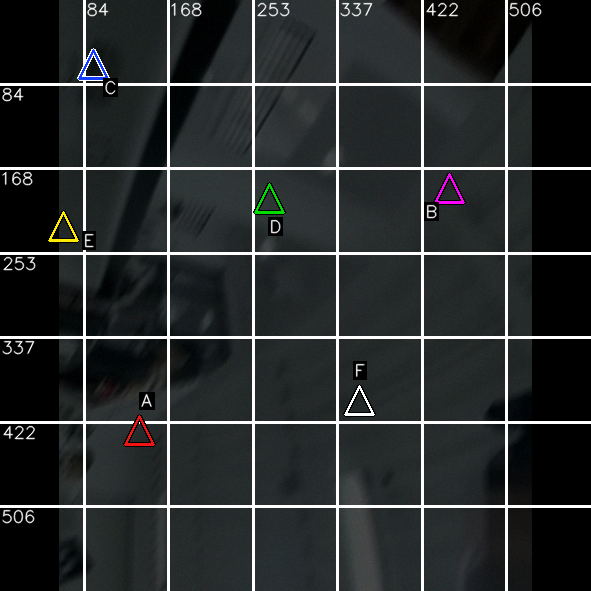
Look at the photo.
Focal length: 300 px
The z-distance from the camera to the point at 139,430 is 12 ft.
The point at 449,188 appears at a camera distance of 5 ft.
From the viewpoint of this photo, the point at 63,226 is 1 ft away.
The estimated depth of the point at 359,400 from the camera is 7 ft.
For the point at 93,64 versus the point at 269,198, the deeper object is the point at 269,198.
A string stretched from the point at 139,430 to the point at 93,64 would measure 15 ft.
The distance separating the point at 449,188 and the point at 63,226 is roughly 6 ft.
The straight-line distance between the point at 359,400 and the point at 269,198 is 5 ft.
